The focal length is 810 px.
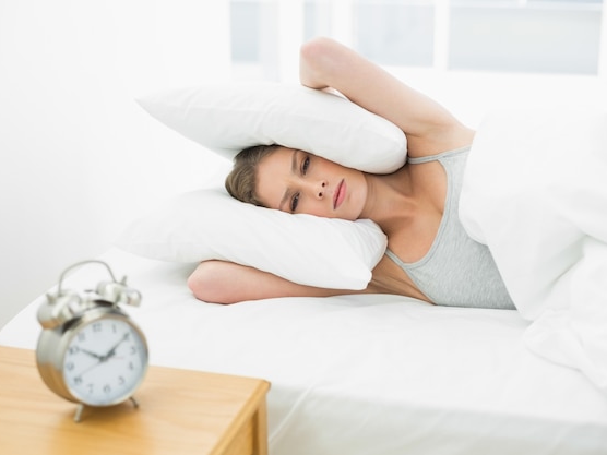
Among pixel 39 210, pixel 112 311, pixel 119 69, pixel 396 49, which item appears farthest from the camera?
pixel 396 49

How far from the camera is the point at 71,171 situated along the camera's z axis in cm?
194

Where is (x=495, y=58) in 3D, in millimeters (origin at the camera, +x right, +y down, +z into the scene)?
(1517, -1340, 6416)

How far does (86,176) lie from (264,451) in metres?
1.09

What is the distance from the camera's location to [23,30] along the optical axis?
68.4 inches

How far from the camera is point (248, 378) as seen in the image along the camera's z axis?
1115 millimetres

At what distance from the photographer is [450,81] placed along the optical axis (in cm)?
334

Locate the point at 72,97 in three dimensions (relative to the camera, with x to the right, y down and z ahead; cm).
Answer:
(-55, -31, 193)

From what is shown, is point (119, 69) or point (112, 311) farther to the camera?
point (119, 69)

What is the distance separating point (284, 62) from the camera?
3571 mm

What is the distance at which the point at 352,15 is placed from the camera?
12.3 feet

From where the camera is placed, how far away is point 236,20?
7062mm

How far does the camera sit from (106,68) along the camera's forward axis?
6.84 feet

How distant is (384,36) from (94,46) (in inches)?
163

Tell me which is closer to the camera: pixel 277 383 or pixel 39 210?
pixel 277 383

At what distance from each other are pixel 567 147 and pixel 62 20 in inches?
46.4

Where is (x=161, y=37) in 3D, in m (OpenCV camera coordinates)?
(-0.43, -0.57, 2.42)

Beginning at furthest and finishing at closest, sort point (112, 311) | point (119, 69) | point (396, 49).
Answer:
1. point (396, 49)
2. point (119, 69)
3. point (112, 311)

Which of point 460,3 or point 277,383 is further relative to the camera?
point 460,3

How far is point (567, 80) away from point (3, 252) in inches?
97.0

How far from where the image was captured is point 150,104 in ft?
5.18

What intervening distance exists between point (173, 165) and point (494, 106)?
49.5 inches

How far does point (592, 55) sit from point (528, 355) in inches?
224
